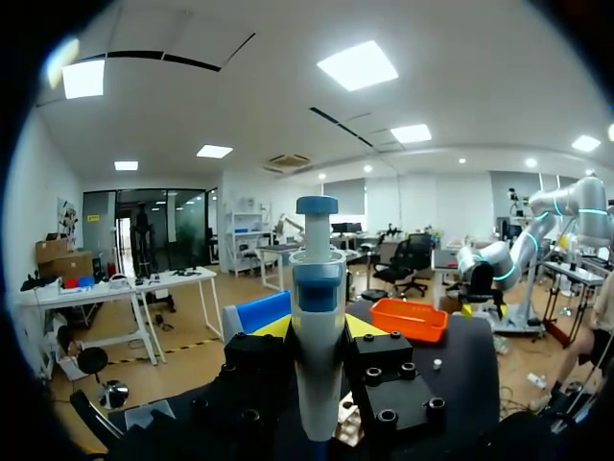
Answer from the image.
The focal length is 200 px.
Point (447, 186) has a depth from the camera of 4.364 m.
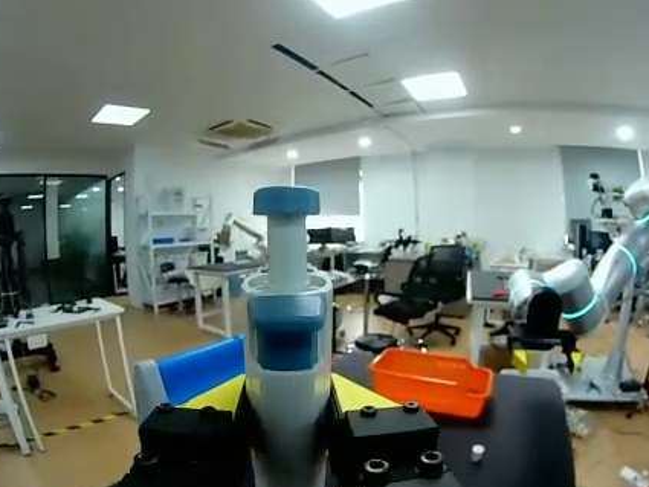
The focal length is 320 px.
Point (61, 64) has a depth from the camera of 1.742 m.
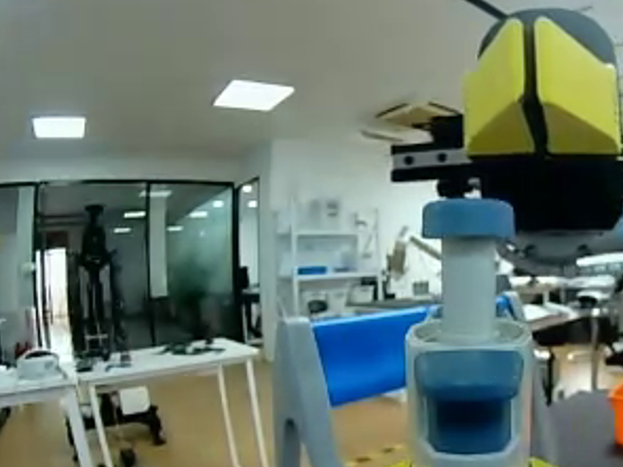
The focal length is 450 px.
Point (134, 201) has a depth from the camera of 5.740 m.
